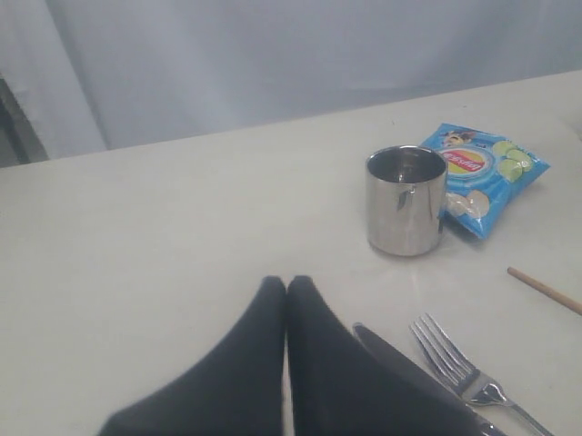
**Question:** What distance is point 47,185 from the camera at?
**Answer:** 579 mm.

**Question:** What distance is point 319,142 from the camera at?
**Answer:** 599 mm.

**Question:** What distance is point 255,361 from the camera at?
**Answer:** 73 mm.

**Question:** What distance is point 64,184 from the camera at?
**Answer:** 577 mm.

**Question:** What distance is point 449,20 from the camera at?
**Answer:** 905 mm.

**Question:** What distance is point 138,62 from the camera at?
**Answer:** 878 mm.

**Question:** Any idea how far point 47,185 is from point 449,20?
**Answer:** 787 mm.

